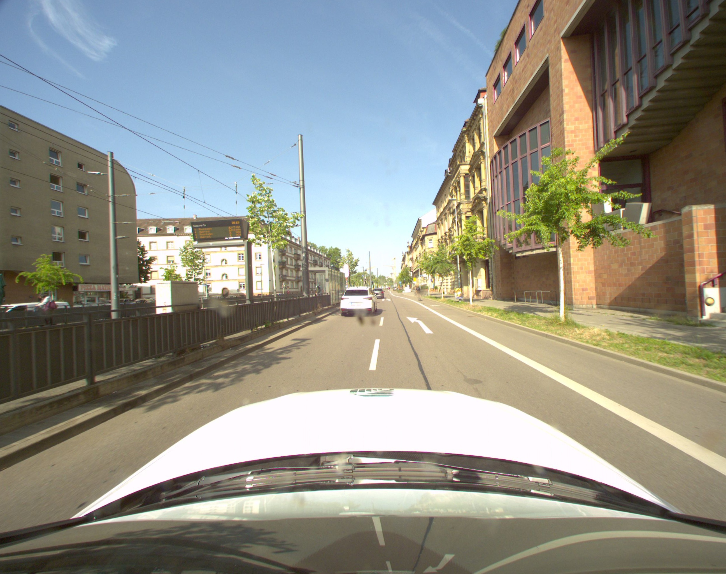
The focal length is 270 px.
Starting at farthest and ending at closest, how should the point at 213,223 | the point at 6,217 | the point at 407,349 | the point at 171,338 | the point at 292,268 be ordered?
the point at 292,268 → the point at 6,217 → the point at 213,223 → the point at 407,349 → the point at 171,338

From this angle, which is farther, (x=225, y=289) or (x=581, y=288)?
(x=225, y=289)

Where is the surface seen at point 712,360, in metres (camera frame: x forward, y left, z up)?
(4.70, -5.96, -1.28)

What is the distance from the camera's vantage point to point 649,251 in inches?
397

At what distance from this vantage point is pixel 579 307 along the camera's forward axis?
12.8 meters

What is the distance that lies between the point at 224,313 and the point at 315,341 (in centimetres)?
249

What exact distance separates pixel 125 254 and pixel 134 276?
3.12m

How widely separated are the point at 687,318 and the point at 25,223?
46886mm

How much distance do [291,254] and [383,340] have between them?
7142 centimetres

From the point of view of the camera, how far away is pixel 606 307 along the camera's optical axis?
12.2 metres

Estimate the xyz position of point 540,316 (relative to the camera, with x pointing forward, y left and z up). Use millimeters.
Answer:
(11097, -7063, -1231)

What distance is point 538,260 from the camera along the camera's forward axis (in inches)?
695

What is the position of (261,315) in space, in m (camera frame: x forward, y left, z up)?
(8.57, 3.38, -0.93)

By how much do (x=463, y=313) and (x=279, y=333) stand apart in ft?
35.6

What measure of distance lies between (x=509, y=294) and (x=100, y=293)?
46812 mm

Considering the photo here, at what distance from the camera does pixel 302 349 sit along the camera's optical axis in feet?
22.4

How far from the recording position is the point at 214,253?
196ft

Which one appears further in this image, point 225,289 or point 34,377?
point 225,289

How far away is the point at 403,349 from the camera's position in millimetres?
6662

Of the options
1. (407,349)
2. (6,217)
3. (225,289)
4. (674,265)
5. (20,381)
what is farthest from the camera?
(225,289)

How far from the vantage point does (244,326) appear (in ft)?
24.5

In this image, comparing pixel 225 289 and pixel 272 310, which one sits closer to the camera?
pixel 272 310

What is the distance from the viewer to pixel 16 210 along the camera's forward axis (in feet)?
85.4
